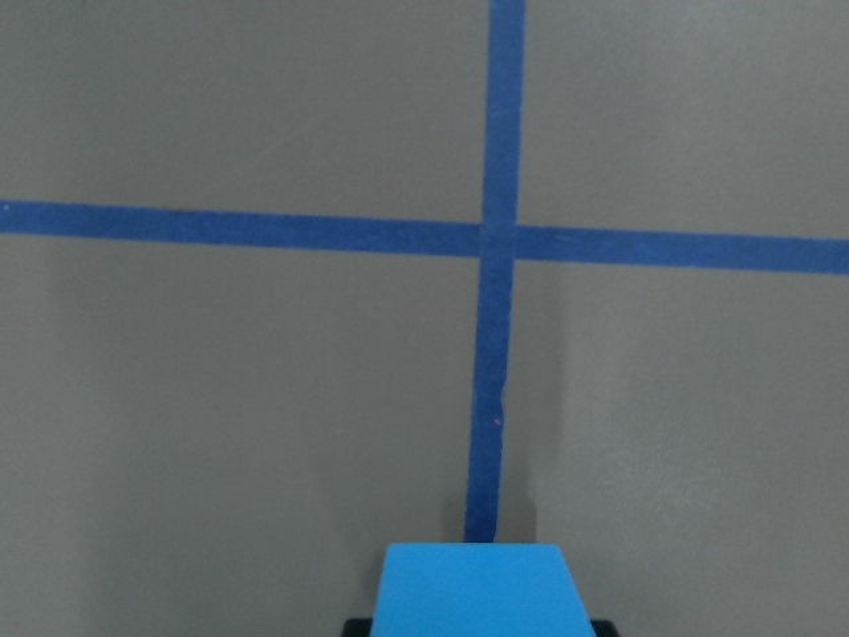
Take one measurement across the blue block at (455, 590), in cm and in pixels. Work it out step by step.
Actual size ≈ 4.7 cm
Endpoints: (380, 590), (575, 590)
Size in pixels = 575 - 380 = 195 px
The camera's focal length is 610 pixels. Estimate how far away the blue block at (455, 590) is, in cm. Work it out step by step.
Depth = focal length * actual size / size in pixels = 610 * 4.7 / 195 = 14.7 cm
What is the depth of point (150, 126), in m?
0.200
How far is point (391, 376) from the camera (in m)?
0.203
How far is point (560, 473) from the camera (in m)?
0.203
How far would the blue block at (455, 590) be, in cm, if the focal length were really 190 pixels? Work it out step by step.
Depth = focal length * actual size / size in pixels = 190 * 4.7 / 195 = 4.6 cm
